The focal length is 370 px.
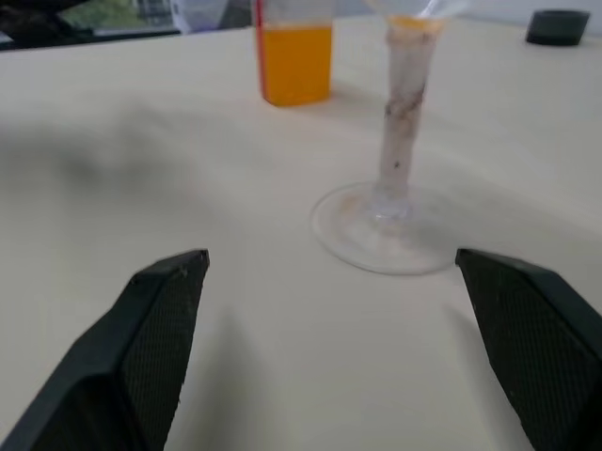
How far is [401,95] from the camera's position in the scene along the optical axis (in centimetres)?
12.3

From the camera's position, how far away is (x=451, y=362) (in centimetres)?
10.4

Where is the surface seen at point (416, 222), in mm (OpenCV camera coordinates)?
(55, -2, 168)

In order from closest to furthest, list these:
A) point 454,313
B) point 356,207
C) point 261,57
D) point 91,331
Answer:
1. point 91,331
2. point 454,313
3. point 356,207
4. point 261,57

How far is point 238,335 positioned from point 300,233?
61mm

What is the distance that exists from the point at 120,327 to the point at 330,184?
0.152 meters

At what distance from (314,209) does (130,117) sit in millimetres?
194

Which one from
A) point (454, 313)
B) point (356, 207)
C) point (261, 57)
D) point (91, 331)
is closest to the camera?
point (91, 331)

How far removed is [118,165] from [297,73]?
15.2cm

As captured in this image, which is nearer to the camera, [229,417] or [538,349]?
[538,349]

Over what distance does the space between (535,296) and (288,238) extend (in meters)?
0.108

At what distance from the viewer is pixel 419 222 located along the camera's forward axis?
0.168 m

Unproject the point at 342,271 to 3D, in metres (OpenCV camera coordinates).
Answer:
(0.019, 0.017, 0.147)

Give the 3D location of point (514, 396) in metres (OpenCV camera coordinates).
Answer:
(0.045, 0.035, 0.075)

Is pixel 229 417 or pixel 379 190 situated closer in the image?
pixel 229 417

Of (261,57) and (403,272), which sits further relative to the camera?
(261,57)

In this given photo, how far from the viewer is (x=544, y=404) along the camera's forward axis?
0.217ft

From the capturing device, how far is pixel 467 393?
0.095m

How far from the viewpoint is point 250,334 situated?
12.0 cm

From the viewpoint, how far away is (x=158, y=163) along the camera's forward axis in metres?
0.228

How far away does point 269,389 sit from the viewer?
0.341 ft

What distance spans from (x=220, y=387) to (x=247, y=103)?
258 millimetres

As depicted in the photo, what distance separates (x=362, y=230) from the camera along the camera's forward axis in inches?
6.50
